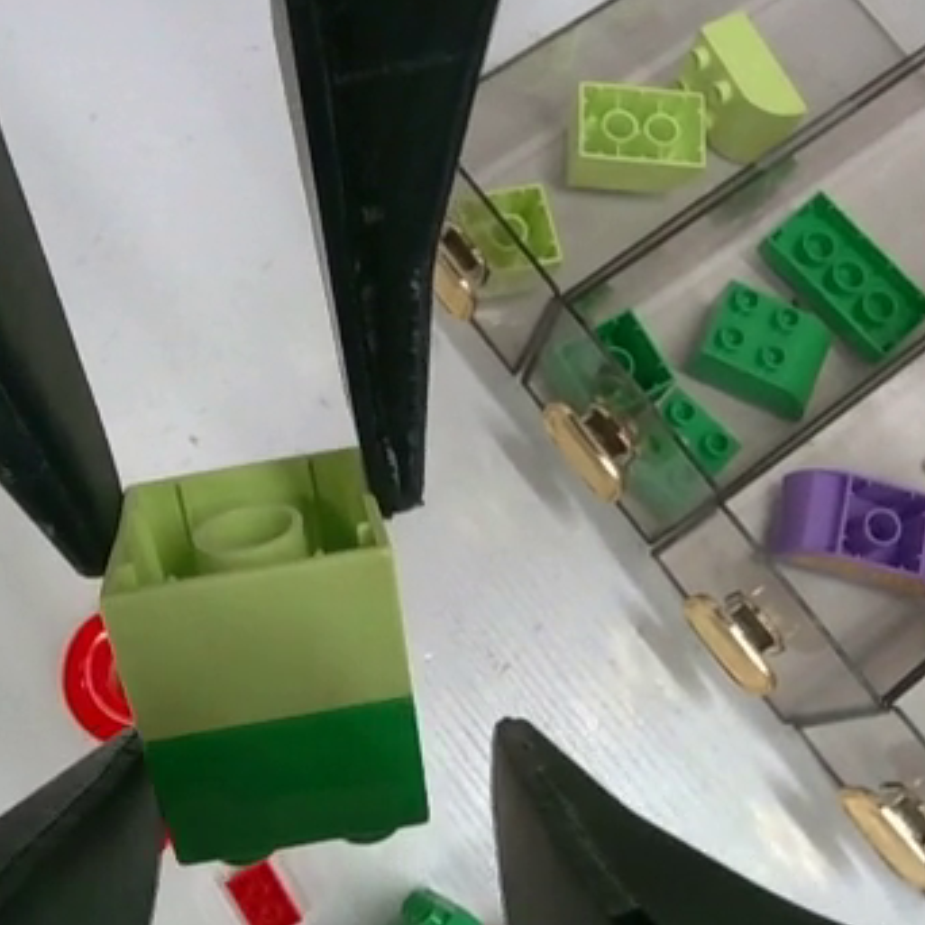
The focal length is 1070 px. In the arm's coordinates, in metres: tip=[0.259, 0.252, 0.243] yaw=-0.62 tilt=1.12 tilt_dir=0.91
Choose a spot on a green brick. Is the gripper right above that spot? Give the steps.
Green brick: at (293, 777)
Where the gripper would land: (327, 745)
Offset right in the picture ~ -0.005 m
Offset up in the picture ~ -0.006 m
Picture right, in the arm's axes = (cos(yaw), sin(yaw)) = (cos(-0.62), sin(-0.62)) = (0.814, -0.581)
Picture up, in the arm's axes = (-sin(yaw), cos(yaw)) = (0.581, 0.814)
Move = offset right * picture right + offset up * picture up = -0.005 * (0.814, -0.581) + (-0.006) * (0.581, 0.814) = (-0.008, -0.002) m
Target = tip + move = (0.259, 0.252) + (-0.008, -0.002) = (0.251, 0.250) m
Distance to move = sqrt((-0.008)**2 + (-0.002)**2) = 0.008 m
Lined up (within 0.02 m)? 0.008 < 0.02, so yes
